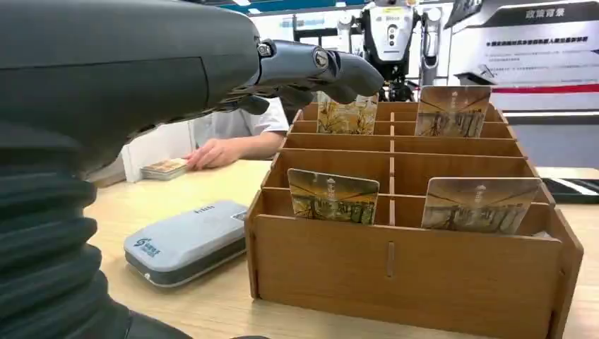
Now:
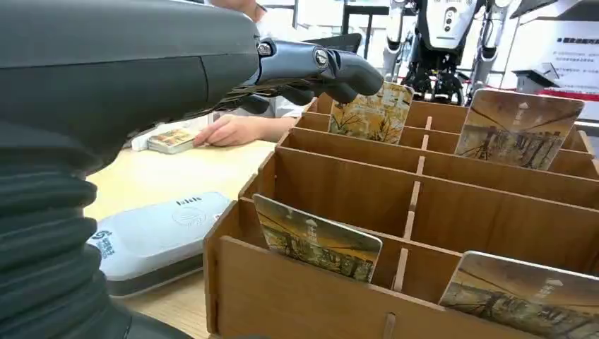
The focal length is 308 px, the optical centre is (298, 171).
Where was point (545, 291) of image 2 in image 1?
[479, 196]
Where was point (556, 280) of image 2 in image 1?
[481, 186]
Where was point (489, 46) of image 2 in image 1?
[430, 55]
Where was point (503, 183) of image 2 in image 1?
[452, 150]
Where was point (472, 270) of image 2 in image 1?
[436, 192]
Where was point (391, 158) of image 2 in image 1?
[369, 145]
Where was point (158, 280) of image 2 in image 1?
[199, 269]
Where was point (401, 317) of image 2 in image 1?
[398, 243]
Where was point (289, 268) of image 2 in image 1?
[314, 226]
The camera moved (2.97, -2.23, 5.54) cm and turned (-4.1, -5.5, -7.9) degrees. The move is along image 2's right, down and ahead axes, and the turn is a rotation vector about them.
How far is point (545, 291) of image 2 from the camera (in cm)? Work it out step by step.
In image 1: (479, 196)
Lens distortion: small
With the camera's turn undone = (479, 196) rotated by (4.1, 5.5, 7.9) degrees = (516, 203)
Disparity in y = 203 - 291 = -88 px
Pixels from centre = 203 - 171 = 32 px
Depth = (focal length × move down - pixels from centre × move ahead) / disparity = (308 × (-2.23) - 32 × 5.54) / (-88) = (-686.84 - 177.28) / (-88) = -864.12 / (-88) = 9.8 cm
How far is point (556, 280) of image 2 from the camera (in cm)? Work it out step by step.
In image 1: (481, 186)
Lens distortion: small
With the camera's turn undone = (481, 186) rotated by (4.1, 5.5, 7.9) degrees = (520, 193)
Disparity in y = 193 - 280 = -87 px
Pixels from centre = 193 - 171 = 22 px
Depth = (focal length × move down - pixels from centre × move ahead) / disparity = (308 × (-2.23) - 22 × 5.54) / (-87) = (-686.84 - 121.88) / (-87) = -808.72 / (-87) = 9.3 cm
